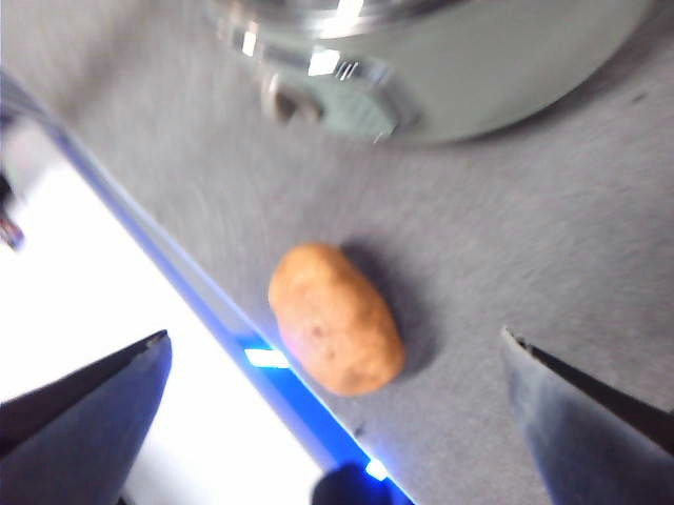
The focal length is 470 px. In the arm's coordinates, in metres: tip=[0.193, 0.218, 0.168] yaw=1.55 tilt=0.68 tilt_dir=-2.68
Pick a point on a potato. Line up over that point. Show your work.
Potato: pixel (335, 321)
Going straight down, the gripper lands at: (438, 351)
Gap right in the picture ≈ -0.047 m
Gap up in the picture ≈ 0.015 m
Picture right, in the arm's axes = (cos(yaw), sin(yaw)) = (cos(1.55), sin(1.55)) = (0.021, 1.000)
Picture up, in the arm's axes = (-sin(yaw), cos(yaw)) = (-1.000, 0.021)
Move = gap right × picture right + gap up × picture up = -0.047 × (0.021, 1.000) + 0.015 × (-1.000, 0.021) = (-0.016, -0.047) m
Target = tip + move = (0.193, 0.218) + (-0.016, -0.047) = (0.177, 0.171) m
Distance to move = √((-0.016)² + (-0.047)²) = 0.050 m
Lined up to begin with (within 0.02 m)? 0.050 ≥ 0.02, so no
